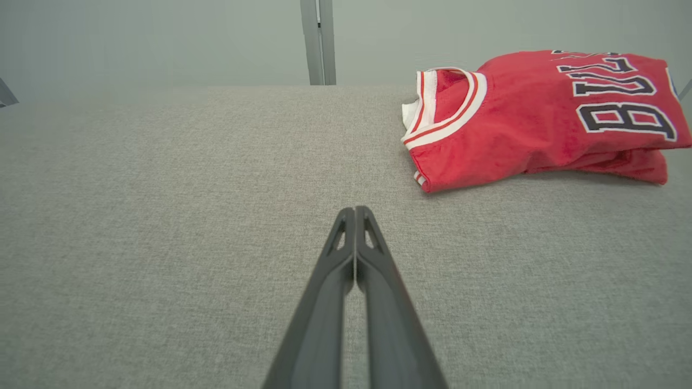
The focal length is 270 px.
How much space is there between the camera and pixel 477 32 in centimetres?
63.5

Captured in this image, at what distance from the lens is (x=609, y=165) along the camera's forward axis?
8.67 inches

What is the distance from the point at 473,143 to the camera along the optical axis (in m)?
0.216

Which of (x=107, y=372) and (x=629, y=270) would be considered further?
(x=629, y=270)

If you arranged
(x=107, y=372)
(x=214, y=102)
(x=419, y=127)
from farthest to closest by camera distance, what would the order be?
1. (x=214, y=102)
2. (x=419, y=127)
3. (x=107, y=372)

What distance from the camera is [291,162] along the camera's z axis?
9.84 inches

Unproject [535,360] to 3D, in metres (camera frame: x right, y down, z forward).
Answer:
(0.103, 0.090, 0.139)

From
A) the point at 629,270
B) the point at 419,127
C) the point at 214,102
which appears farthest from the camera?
the point at 214,102

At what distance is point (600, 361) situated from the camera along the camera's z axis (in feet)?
0.450

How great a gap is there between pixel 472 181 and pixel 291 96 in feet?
0.871

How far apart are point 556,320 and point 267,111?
1.098ft

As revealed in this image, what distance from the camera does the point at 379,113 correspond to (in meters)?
0.322

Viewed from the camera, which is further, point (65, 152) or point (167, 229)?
point (65, 152)

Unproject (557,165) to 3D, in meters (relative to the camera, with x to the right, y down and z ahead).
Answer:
(0.177, -0.023, 0.217)

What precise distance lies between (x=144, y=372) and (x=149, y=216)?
113 millimetres

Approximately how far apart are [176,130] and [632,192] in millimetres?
460

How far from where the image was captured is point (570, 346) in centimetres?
14.3

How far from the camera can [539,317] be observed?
0.153 metres

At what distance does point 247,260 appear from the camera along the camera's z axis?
180 mm

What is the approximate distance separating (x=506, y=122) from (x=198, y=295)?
26.8 cm

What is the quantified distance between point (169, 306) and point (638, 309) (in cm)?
28.9

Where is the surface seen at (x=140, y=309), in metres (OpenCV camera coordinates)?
(-0.126, 0.072, 0.161)

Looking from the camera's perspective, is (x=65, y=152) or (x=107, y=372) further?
(x=65, y=152)
